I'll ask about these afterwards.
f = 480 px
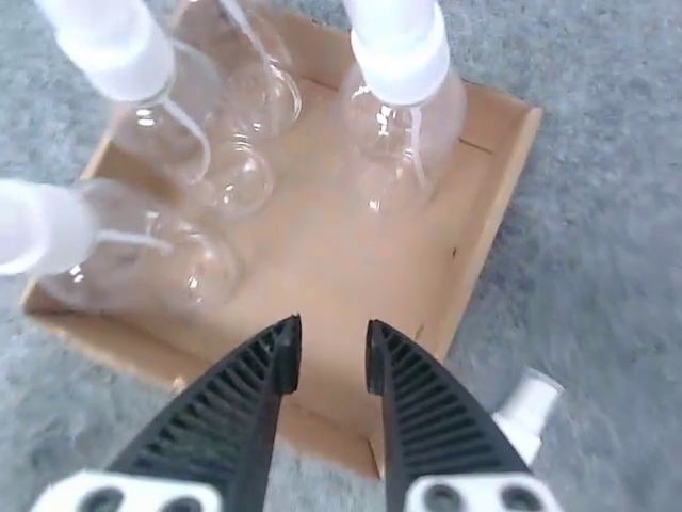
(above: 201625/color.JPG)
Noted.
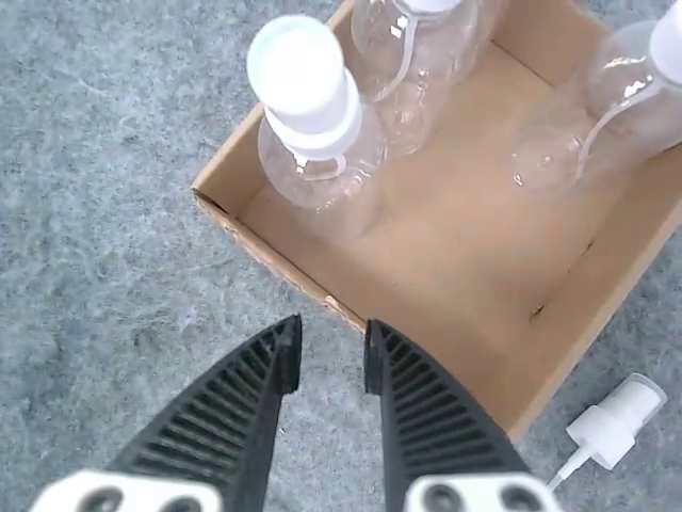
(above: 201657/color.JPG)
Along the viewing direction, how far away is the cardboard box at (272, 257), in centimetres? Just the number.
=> 19.2
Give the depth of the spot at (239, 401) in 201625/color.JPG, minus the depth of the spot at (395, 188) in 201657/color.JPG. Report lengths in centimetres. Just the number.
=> -15.5
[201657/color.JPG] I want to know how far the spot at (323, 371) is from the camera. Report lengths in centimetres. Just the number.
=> 23.6
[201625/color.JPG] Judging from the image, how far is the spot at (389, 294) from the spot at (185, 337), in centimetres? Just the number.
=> 10.3
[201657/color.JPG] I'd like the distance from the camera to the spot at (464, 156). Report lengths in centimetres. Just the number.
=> 26.0
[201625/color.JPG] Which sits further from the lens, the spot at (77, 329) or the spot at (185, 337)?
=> spot at (185, 337)
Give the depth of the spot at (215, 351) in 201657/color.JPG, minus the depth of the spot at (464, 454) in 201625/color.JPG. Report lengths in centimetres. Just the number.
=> 15.0
